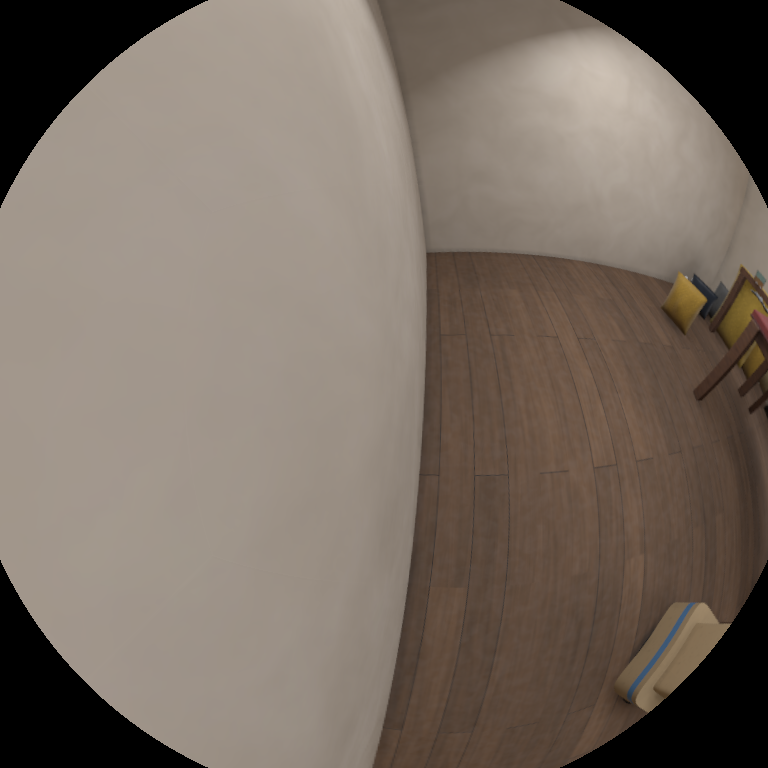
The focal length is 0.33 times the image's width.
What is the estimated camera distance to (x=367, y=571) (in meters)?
0.246

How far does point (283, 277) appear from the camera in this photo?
0.112 metres

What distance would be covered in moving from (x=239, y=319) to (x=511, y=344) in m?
1.375

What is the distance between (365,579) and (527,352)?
4.216 feet

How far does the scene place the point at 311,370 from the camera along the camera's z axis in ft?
0.474

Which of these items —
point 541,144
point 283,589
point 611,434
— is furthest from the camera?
point 541,144

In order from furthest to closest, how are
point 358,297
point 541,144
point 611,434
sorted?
1. point 541,144
2. point 611,434
3. point 358,297

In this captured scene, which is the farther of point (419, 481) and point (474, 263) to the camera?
point (474, 263)

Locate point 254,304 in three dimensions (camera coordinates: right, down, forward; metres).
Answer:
(-0.054, -0.033, 0.093)

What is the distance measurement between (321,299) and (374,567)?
0.324 meters

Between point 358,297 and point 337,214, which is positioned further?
point 358,297

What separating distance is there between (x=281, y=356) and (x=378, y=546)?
0.303 m

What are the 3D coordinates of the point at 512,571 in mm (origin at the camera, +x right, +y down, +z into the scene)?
(466, 680, 664)

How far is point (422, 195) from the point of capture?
4.917ft

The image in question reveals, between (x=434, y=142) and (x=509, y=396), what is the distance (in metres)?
1.691

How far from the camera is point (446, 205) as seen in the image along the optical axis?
153.6 centimetres

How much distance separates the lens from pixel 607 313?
4.032 ft

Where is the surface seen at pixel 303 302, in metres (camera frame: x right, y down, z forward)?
(-0.045, -0.046, 0.133)

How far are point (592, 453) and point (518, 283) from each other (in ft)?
4.003

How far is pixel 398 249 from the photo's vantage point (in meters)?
0.465

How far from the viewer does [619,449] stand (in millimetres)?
787

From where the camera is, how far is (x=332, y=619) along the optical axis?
5.64 inches

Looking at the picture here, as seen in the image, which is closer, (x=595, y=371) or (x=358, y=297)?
(x=358, y=297)
